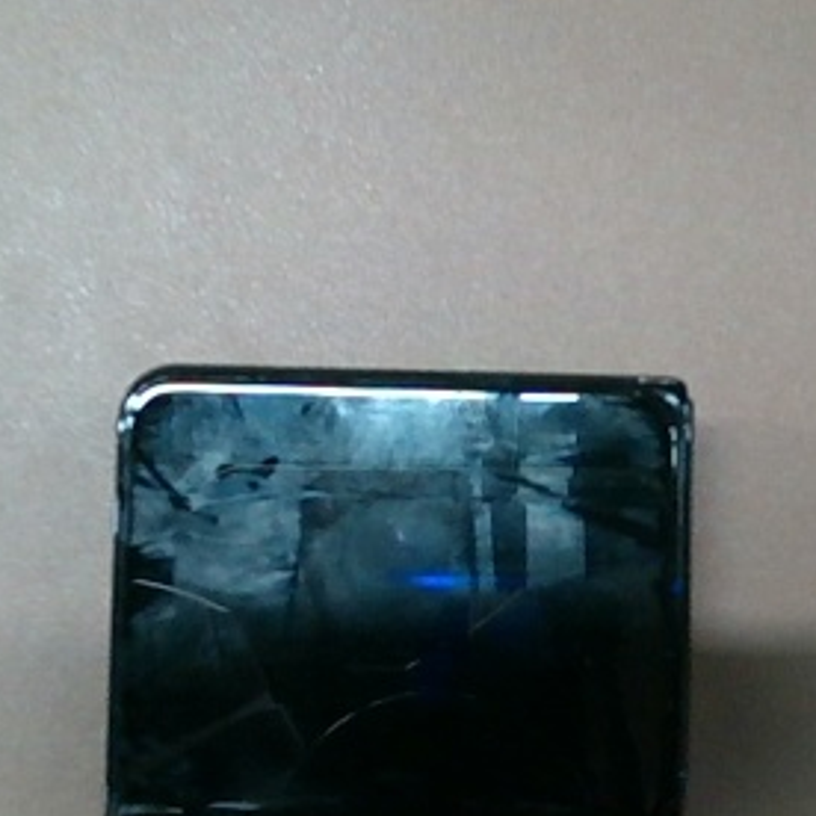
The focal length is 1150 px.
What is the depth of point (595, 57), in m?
0.165
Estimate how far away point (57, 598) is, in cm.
16.0
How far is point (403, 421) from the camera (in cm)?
13.7
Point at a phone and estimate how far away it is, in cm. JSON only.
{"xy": [403, 589], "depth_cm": 13.6}
